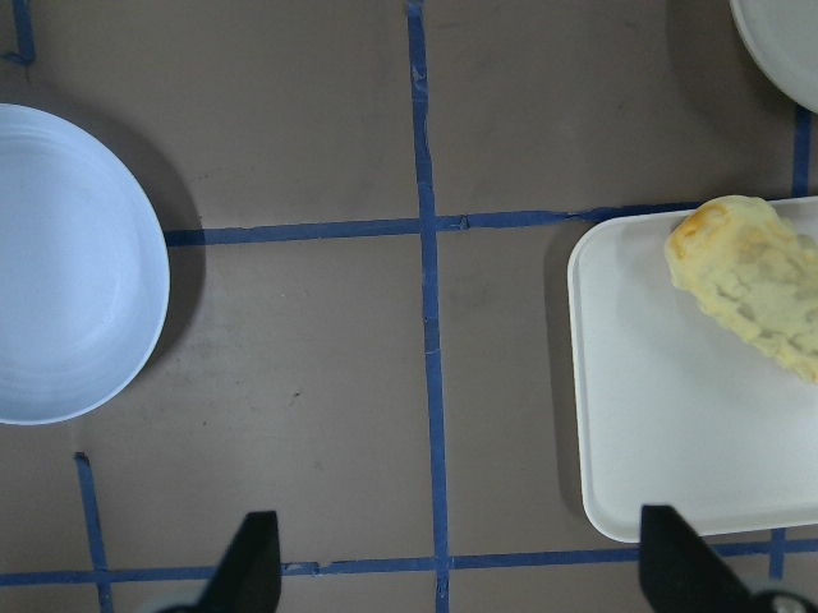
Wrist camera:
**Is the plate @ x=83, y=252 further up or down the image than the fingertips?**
up

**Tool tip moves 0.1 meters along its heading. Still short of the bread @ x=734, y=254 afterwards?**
yes

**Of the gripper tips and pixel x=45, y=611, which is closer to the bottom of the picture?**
pixel x=45, y=611

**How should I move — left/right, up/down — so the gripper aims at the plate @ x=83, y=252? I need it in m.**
left: 0.229 meters, up: 0.073 meters

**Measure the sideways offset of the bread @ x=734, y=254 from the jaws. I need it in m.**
right: 0.172 meters

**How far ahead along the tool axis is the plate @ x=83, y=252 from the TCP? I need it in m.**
0.237 meters

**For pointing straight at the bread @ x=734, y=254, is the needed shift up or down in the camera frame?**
up

